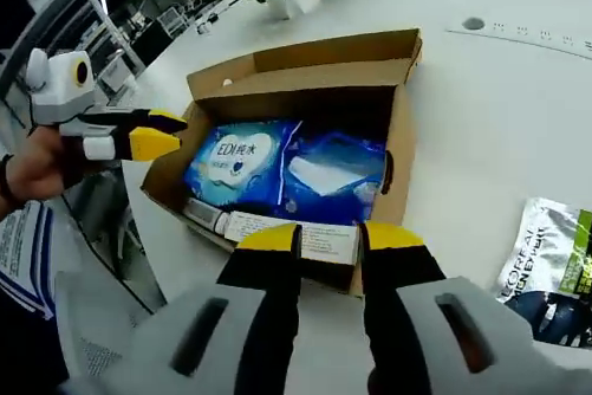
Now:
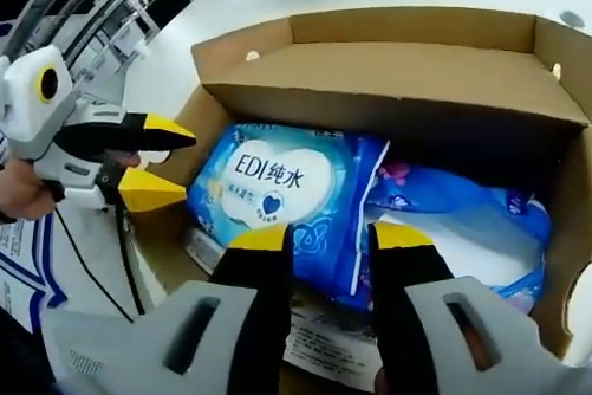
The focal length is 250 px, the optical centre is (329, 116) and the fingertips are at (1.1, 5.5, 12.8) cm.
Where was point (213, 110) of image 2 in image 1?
[201, 119]
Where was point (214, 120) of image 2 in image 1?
[202, 125]
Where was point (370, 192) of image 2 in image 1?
[287, 147]
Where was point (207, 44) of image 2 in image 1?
[196, 74]
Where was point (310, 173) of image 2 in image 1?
[260, 145]
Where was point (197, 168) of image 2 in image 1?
[191, 157]
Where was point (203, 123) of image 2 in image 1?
[196, 127]
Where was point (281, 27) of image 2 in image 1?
[247, 61]
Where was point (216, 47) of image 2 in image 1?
[202, 77]
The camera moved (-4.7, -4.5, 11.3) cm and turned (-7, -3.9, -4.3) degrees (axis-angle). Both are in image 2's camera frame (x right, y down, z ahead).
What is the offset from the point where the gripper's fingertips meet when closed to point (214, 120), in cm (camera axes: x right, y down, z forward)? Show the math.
Match in image 1: (202, 125)
Lens distortion: significant, but it mostly cancels in the depth
Corrected for the turn = (202, 125) rotated by (7, 3.9, 4.3) degrees = (223, 86)
Disparity in y = 86 − 120 = -34 px
Pixels from centre = 86 − 116 = -30 px
Depth = (focal length × move down − pixels from centre × move ahead) / disparity = (250 × (-4.5) − (-30) × 11.3) / (-34) = (-1125 − (-339)) / (-34) = -786 / (-34) = 23.1 cm
Right of the camera ≈ -11.6 cm
Down from the camera ≈ 0.4 cm
Offset = (right, down, depth) − fingertips = (-11.6, 0.4, 23.1) − (1.1, 5.5, 12.8) = (-12.7, -5.1, 10.3) cm
Between the fingers? no
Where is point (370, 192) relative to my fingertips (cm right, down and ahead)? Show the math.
Match in image 1: (287, 147)
Lens distortion: small
Corrected for the turn = (287, 147) rotated by (7, 3.9, 4.3) degrees = (304, 114)
Disparity in y = 114 − 192 = -78 px
Pixels from centre = 114 − 116 = -2 px
Depth = (focal length × move down − pixels from centre × move ahead) / disparity = (250 × (-4.5) − (-2) × 11.3) / (-78) = (-1125 − (-22.6)) / (-78) = -1102.4 / (-78) = 14.1 cm
Right of the camera ≈ 2.4 cm
Down from the camera ≈ 4.5 cm
Offset = (right, down, depth) − fingertips = (2.4, 4.5, 14.1) − (1.1, 5.5, 12.8) = (1.3, -1.0, 1.3) cm
Between the fingers? maybe
